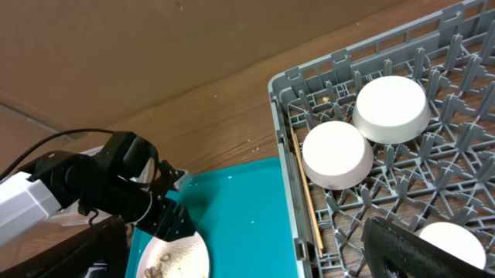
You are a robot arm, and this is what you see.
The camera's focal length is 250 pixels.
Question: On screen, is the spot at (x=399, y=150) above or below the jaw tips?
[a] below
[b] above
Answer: b

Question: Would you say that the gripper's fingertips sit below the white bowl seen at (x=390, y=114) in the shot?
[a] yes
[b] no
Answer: a

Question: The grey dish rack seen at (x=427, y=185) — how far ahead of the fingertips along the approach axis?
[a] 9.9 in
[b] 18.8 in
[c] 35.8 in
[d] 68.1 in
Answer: a

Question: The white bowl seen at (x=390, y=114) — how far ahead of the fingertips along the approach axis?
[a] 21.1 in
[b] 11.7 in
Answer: b

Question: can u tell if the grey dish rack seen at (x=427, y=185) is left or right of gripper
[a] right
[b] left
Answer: a

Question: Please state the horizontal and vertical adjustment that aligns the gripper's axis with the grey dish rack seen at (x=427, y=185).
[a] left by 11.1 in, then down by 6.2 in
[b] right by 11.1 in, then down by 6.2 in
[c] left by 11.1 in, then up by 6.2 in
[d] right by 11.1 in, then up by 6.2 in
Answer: b

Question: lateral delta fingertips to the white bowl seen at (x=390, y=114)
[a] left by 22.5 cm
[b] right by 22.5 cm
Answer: b

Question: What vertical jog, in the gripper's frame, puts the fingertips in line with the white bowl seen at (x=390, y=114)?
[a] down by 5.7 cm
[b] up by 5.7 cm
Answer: a

